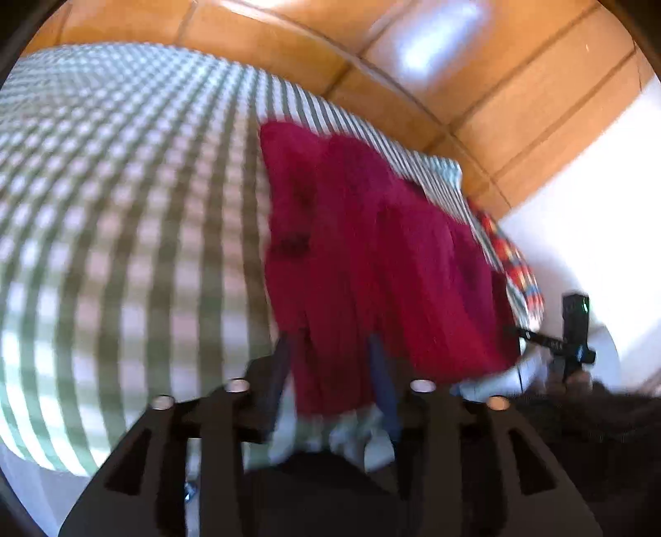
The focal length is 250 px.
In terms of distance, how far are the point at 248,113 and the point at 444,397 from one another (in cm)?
31.4

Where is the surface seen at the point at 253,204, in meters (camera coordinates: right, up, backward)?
(-0.055, 0.051, -0.173)

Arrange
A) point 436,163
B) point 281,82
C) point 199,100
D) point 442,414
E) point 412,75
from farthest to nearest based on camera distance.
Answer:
point 436,163, point 412,75, point 281,82, point 199,100, point 442,414

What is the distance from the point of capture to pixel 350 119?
1.501 feet

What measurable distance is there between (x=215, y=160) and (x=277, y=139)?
0.07m

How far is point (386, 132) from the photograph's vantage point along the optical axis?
60.5 cm

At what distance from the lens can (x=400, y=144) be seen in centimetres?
62.2

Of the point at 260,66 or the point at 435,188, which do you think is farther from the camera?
the point at 435,188

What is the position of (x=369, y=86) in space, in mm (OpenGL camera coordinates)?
(101, 461, -490)

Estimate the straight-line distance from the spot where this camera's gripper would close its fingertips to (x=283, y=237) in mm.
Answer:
78

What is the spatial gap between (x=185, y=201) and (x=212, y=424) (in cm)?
13.5

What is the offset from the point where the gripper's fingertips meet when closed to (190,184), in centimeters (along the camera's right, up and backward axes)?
(-9.4, 9.6, -1.6)

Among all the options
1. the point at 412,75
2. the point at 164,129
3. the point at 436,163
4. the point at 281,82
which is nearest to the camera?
the point at 164,129

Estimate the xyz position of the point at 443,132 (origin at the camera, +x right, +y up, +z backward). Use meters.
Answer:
(0.336, 0.419, -0.606)

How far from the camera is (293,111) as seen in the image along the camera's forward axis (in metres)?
0.32

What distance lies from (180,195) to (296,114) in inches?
10.24

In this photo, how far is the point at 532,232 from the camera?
2.751 feet

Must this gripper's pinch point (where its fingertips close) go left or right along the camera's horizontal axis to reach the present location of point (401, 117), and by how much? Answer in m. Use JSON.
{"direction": "right", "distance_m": 0.197}

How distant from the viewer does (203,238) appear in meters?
0.14

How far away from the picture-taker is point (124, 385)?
75mm

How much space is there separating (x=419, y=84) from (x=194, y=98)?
558mm

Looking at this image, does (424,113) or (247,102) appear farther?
(424,113)

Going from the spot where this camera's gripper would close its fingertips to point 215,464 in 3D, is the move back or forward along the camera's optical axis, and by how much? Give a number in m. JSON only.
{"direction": "back", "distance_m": 0.088}

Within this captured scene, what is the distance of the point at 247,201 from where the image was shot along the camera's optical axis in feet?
0.56

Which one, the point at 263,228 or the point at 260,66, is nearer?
the point at 263,228

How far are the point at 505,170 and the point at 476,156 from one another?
18.8cm

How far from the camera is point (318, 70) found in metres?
0.43
